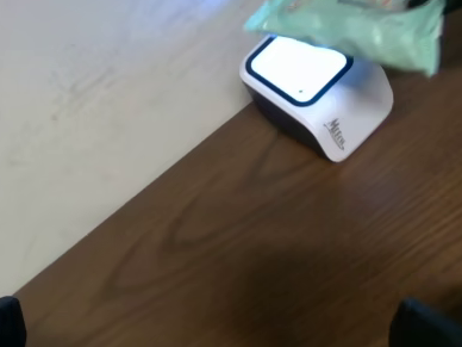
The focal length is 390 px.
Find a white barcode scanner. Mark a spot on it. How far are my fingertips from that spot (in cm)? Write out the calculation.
Where the fingertips would meet: at (199, 319), depth ≈ 9.5 cm
White barcode scanner: at (322, 91), depth ≈ 34.1 cm
Ahead = object depth - fingertip depth = 34.1 - 9.5 = 24.6 cm
Right of the fingertips ≈ 10.5 cm
Down from the fingertips ≈ -11.4 cm
Total distance = √(ahead² + right² + down²) = √(24.6² + 10.5² + (-11.4)²) = 29.1 cm
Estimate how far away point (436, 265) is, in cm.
27.9
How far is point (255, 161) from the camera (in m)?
0.422
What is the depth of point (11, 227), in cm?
44.3
